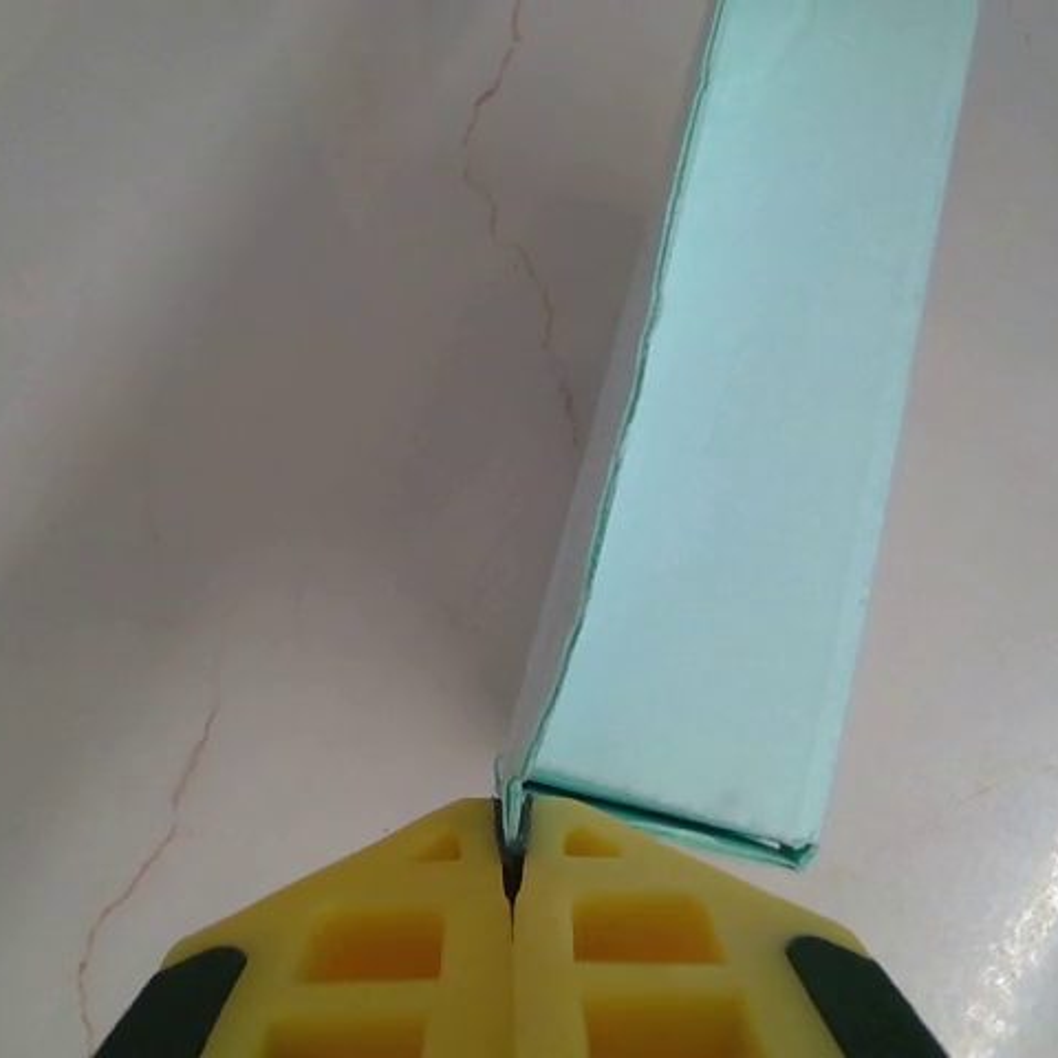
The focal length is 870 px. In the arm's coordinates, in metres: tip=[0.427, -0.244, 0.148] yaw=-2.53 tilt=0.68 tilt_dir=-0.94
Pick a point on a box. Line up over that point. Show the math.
Box: pixel (768, 441)
Going straight down, the gripper lands at: (524, 784)
Error right in the picture ≈ 0.032 m
Error up in the picture ≈ 0.048 m
Picture right, in the arm's axes = (cos(yaw), sin(yaw)) = (cos(-2.53), sin(-2.53)) = (-0.819, -0.574)
Picture up, in the arm's axes = (-sin(yaw), cos(yaw)) = (0.574, -0.819)
Move = error right · picture right + error up · picture up = 0.032 · (-0.819, -0.574) + 0.048 · (0.574, -0.819) = (0.001, -0.058) m
Goal = tip + move = (0.427, -0.244) + (0.001, -0.058) = (0.428, -0.302) m
Length of the move = √(0.001² + (-0.058)²) = 0.058 m
Lined up before moving (within 0.02 m)? 0.058 ≥ 0.02, so no
